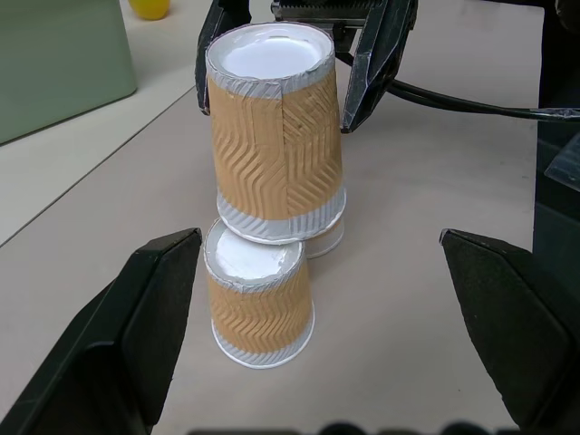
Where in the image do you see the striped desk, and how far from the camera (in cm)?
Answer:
I'd need a view that shows the striped desk, and this one doesn't.
